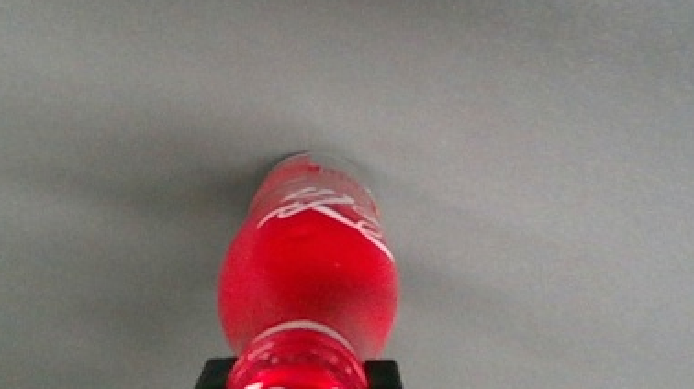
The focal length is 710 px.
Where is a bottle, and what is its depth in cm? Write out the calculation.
Pixel: (311, 274)
Edges: (223, 327), (391, 327)
Size in the image = 391 - 223 = 168 px
Physical size ≈ 4.4 cm
Depth = focal length × physical size / size in the image = 710 × 4.4 / 168 = 18.6 cm
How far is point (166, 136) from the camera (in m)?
0.30
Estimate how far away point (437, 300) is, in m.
0.32
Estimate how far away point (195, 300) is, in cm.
31.0
